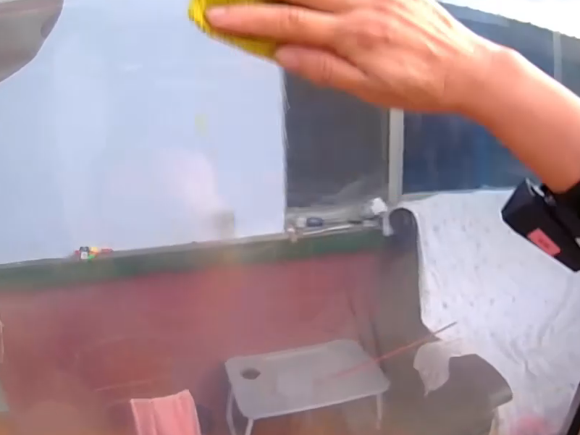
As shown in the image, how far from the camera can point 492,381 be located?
4.132 feet

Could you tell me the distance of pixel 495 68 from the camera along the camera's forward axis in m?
0.226

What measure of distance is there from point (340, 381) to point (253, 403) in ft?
1.120

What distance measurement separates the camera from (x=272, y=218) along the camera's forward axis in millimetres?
1631

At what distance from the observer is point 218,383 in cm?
156.4

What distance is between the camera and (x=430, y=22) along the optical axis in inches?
9.17

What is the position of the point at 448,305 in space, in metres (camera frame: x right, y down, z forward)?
(0.638, 0.343, 1.678)

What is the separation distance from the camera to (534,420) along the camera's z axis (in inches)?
54.04

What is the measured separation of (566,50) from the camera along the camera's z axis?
2.053 metres

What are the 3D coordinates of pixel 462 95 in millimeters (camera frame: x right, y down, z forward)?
(98, -69, 232)

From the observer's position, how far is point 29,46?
0.395 meters

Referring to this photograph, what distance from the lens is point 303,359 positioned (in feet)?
5.260

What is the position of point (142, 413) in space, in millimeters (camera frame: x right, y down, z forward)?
(-405, 546, 1106)
